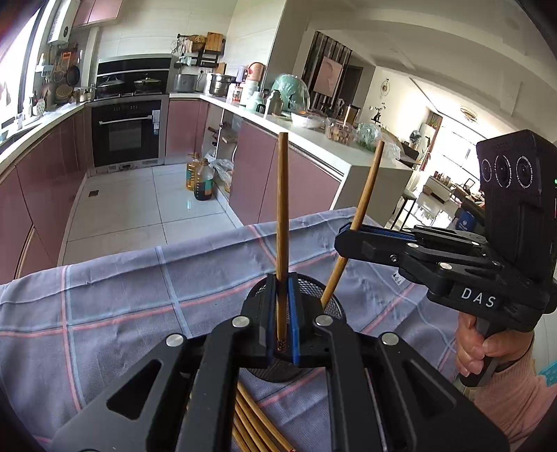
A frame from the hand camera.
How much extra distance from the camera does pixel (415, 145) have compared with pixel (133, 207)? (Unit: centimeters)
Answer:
361 cm
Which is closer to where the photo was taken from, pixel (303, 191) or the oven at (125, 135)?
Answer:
pixel (303, 191)
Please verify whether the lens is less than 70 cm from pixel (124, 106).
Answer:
nope
